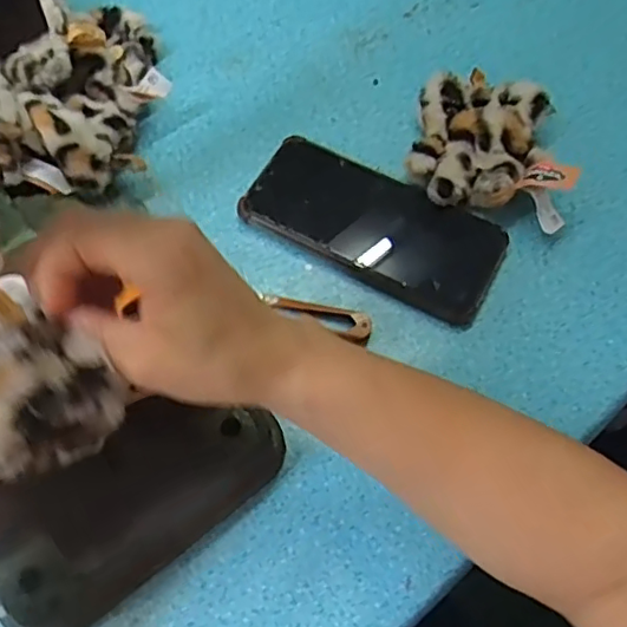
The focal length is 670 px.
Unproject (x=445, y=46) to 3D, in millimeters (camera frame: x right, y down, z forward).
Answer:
(104, -211, 545)

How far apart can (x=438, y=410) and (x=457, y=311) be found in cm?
12.9

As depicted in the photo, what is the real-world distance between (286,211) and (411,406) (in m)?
0.19

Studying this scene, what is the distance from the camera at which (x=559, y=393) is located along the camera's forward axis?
406mm

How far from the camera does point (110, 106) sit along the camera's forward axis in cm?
46.5

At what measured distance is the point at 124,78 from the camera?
48.0 cm

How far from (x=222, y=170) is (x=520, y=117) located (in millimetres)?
205

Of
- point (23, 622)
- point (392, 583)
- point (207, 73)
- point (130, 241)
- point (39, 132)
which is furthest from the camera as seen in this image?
point (207, 73)

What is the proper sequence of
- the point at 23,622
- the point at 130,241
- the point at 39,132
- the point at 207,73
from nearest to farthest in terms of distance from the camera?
1. the point at 130,241
2. the point at 23,622
3. the point at 39,132
4. the point at 207,73

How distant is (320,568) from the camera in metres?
0.35

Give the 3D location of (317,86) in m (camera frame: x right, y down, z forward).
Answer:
(0.002, -0.171, 0.516)

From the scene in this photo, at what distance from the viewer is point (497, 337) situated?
1.386 ft

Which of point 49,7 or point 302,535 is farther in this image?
point 49,7

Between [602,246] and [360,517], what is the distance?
0.25 m

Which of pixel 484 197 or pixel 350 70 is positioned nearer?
pixel 484 197

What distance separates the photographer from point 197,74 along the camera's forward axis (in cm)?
51.2

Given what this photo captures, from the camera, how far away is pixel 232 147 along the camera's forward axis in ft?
1.58

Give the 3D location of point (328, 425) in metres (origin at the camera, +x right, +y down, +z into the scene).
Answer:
(0.006, 0.050, 0.295)

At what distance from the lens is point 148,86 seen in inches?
18.07

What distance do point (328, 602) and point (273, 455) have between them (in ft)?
0.27

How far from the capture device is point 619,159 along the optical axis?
49.8 centimetres

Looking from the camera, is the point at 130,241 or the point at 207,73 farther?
the point at 207,73

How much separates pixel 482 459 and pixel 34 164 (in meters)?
0.33
